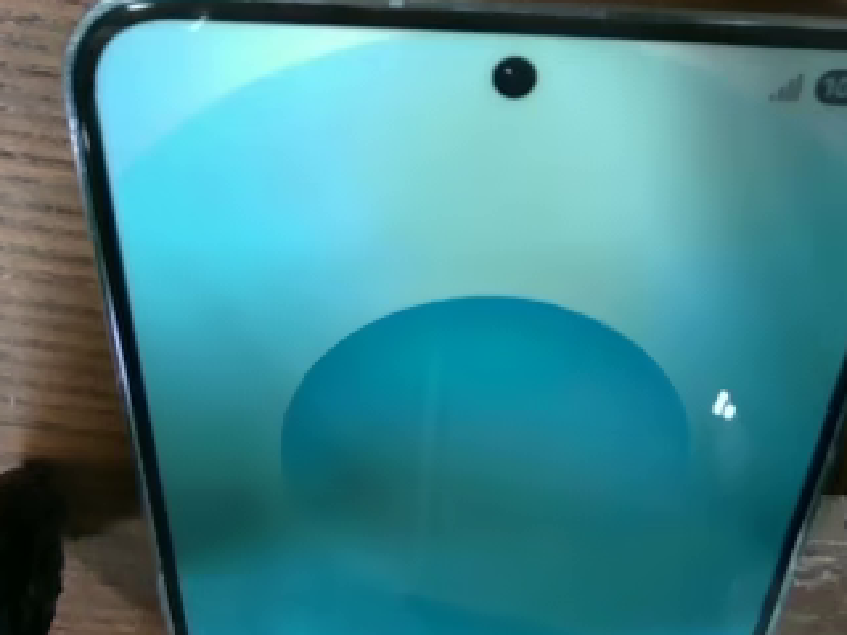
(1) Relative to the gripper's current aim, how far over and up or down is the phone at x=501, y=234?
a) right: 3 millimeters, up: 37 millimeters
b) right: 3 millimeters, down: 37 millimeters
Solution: a
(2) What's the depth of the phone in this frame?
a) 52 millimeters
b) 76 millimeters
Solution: b
